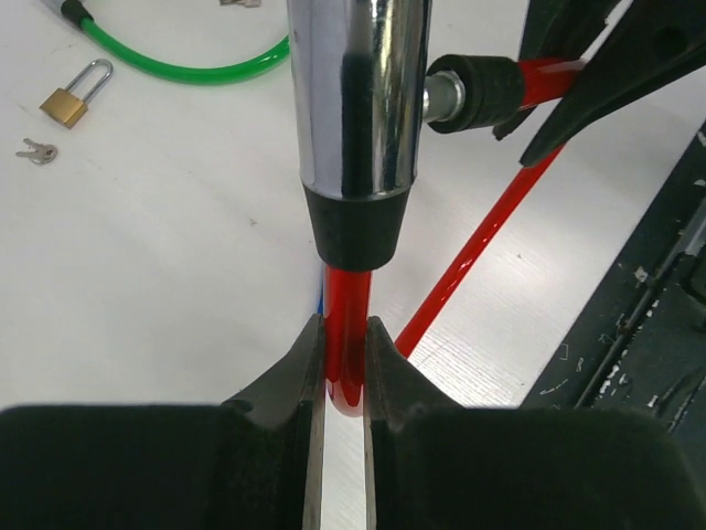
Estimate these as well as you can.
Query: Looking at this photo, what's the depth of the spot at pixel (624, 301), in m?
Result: 0.370 m.
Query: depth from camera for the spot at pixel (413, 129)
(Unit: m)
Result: 0.088 m.
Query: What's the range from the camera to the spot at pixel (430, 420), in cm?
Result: 4.0 cm.
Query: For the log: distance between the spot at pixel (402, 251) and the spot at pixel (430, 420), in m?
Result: 0.329 m.
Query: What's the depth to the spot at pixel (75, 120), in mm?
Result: 386 mm.
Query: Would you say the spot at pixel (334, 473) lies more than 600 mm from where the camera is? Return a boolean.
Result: False
